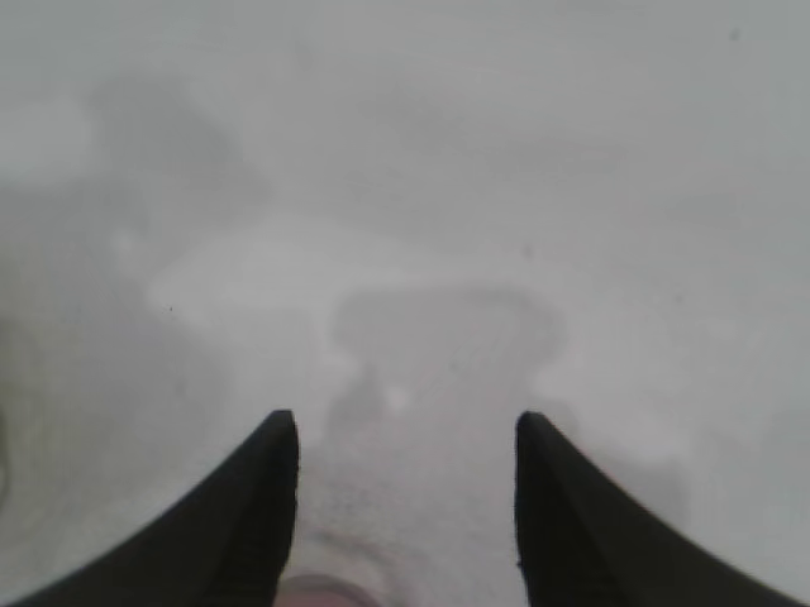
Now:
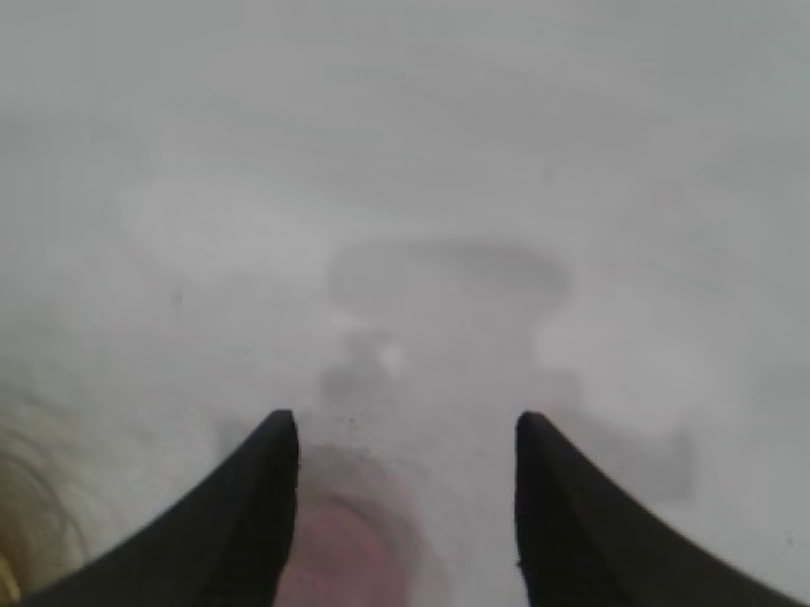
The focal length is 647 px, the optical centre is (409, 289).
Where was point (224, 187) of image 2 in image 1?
[225, 279]
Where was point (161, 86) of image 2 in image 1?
[166, 187]
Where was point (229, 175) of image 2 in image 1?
[230, 267]
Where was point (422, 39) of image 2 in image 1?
[405, 139]
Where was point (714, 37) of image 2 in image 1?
[671, 130]
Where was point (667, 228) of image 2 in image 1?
[639, 306]
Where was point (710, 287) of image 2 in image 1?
[682, 361]
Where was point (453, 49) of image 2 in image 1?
[434, 147]
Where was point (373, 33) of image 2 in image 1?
[361, 134]
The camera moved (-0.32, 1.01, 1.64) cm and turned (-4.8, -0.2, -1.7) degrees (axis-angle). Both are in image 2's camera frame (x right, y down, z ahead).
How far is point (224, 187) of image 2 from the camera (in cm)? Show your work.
Match in image 1: (225, 279)
Lens distortion: small
Corrected for the turn = (225, 279) rotated by (4.8, 0.2, 1.7) degrees = (228, 219)
Parallax in y = 219 - 187 = 32 px
Pixels from centre = 219 - 289 = -70 px
Depth = (focal length · move down - pixels from centre · move ahead) / parallax = (647 · 1.01 - (-70) · 1.64) / 32 = (653.47 - (-114.8)) / 32 = 768.27 / 32 = 24.0 cm
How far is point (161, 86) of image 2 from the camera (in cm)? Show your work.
Match in image 1: (166, 187)
Lens distortion: small
Corrected for the turn = (166, 187) rotated by (4.8, 0.2, 1.7) degrees = (168, 123)
Parallax in y = 123 - 86 = 37 px
Pixels from centre = 123 - 289 = -166 px
Depth = (focal length · move down - pixels from centre · move ahead) / parallax = (647 · 1.01 - (-166) · 1.64) / 37 = (653.47 - (-272.24)) / 37 = 925.71 / 37 = 25.0 cm
